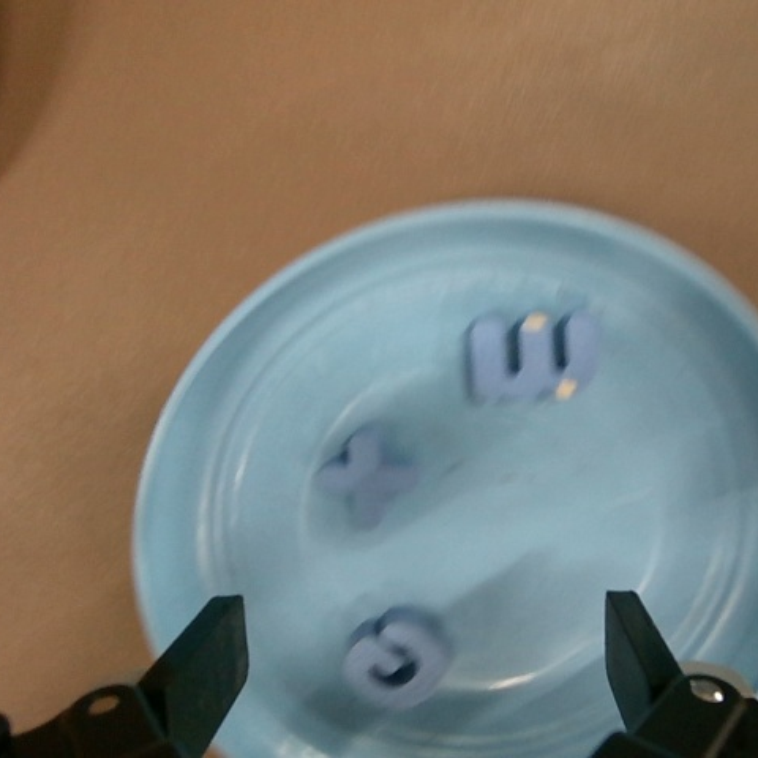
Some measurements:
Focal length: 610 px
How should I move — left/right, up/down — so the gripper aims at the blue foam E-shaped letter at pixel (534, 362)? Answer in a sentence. Move 3.1 centimeters right and 6.3 centimeters up.
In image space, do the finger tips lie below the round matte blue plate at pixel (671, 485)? Yes.
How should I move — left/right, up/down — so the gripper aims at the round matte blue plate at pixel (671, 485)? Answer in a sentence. Move 7.7 centimeters right and 2.2 centimeters up.
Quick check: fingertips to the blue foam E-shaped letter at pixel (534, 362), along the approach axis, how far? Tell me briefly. 2.1 centimeters or so.
